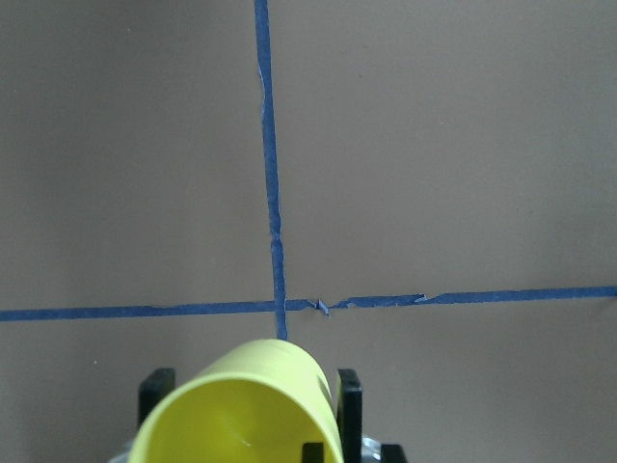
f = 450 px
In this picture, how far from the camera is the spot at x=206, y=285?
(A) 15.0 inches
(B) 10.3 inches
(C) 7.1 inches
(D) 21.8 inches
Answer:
A
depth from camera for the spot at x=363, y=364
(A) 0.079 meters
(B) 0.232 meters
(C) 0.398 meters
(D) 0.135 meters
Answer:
C
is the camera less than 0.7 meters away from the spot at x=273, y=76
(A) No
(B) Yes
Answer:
B
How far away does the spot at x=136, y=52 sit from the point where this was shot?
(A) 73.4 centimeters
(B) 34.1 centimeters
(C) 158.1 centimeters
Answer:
B
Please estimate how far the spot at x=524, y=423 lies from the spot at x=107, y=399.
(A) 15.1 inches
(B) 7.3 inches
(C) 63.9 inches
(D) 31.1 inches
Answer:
A
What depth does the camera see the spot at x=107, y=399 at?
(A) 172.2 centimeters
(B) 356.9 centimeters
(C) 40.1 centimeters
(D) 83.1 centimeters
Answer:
C
